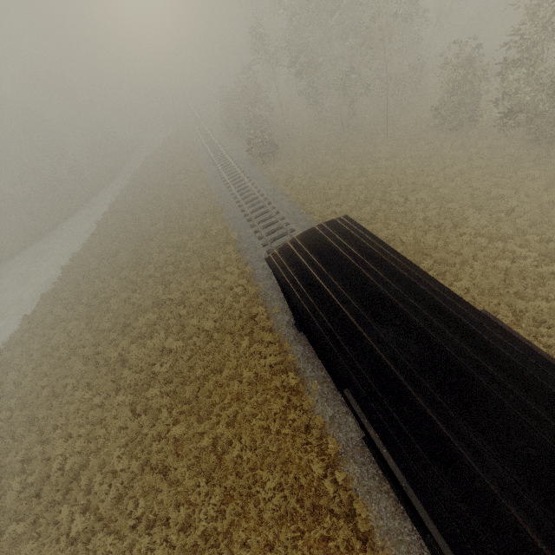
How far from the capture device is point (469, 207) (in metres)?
15.9

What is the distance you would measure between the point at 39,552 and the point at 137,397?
19.8ft

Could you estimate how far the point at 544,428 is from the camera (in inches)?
174

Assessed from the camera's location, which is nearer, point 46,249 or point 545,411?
point 545,411

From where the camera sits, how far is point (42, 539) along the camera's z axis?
10891 millimetres

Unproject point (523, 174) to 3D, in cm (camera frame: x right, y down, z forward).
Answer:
(1409, -589, 1591)

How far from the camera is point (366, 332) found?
259 inches

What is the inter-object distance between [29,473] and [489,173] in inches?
1188

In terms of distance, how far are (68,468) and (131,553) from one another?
512cm

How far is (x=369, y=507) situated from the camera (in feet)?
27.4

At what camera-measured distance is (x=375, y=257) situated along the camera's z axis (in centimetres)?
823

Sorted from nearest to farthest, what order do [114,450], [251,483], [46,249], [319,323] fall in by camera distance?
[319,323] → [251,483] → [114,450] → [46,249]

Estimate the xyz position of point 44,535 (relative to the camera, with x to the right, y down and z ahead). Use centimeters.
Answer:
(-923, 1023, 1100)

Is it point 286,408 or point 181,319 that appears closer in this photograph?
point 286,408

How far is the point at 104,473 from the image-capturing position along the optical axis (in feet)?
39.9

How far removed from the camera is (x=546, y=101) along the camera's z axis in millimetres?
15062

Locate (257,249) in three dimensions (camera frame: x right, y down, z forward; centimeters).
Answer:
(-134, -193, 1905)

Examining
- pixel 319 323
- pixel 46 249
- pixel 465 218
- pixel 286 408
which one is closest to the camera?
pixel 319 323

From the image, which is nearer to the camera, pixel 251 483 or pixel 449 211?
pixel 251 483

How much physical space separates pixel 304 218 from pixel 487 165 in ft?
40.2
